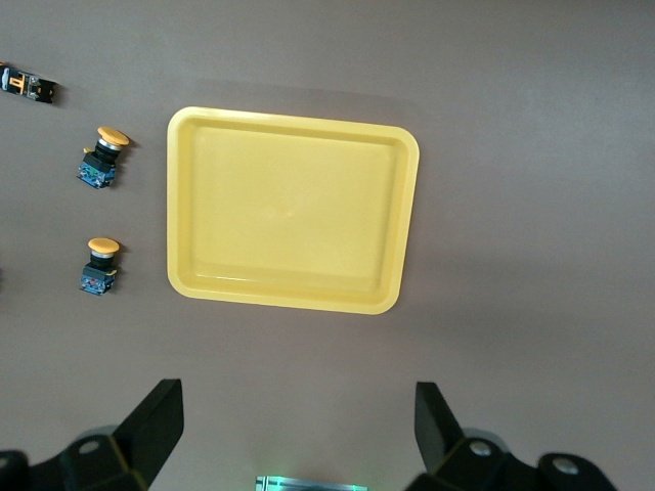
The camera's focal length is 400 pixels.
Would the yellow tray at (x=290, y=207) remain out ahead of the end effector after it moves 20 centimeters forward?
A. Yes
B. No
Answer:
A
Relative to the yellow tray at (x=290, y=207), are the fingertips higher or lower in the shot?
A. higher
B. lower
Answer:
B
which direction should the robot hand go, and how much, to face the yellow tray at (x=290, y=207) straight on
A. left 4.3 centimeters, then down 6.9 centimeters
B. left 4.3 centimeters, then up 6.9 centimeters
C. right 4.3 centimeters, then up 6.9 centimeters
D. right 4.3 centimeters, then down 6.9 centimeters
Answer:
B
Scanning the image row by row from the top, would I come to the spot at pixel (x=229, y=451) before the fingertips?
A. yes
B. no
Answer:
B
